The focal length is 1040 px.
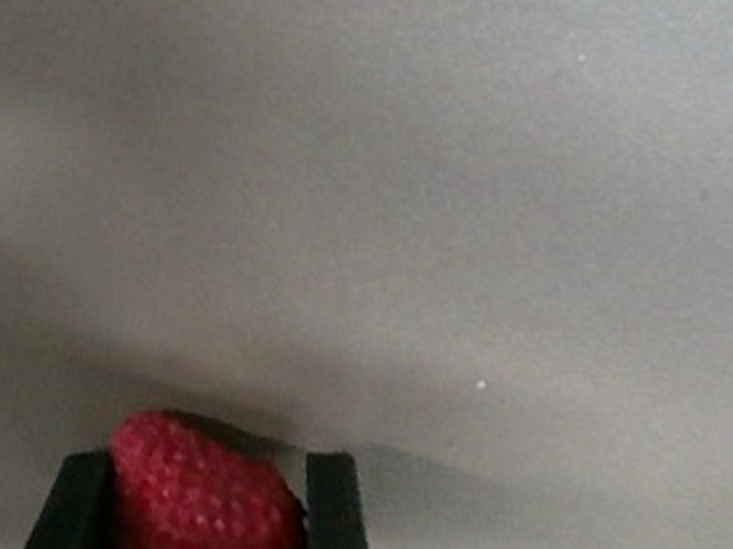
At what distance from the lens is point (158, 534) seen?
0.450ft

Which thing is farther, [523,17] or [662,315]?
[662,315]

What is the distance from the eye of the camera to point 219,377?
146 mm

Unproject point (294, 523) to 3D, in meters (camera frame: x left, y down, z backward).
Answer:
(0.010, 0.034, -0.144)

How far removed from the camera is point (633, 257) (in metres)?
0.14

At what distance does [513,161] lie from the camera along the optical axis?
0.14 metres

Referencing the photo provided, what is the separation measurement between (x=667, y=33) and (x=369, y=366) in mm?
60

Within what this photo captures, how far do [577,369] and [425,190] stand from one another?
0.118ft

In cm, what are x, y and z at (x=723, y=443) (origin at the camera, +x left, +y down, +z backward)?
(-5.2, 2.5, -16.0)

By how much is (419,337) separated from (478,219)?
0.02m

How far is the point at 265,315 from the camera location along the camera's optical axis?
5.57 inches

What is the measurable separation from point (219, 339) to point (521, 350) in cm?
4.2

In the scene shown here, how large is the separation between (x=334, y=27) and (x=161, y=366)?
53mm

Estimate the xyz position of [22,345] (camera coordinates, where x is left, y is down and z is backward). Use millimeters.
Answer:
(47, 10, -139)

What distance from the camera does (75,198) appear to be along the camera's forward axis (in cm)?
13.2

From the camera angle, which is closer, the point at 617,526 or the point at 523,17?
the point at 523,17

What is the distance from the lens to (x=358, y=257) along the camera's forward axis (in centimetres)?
14.0

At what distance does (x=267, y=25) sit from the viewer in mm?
125

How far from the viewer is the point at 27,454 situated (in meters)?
0.15

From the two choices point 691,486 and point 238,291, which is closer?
point 238,291
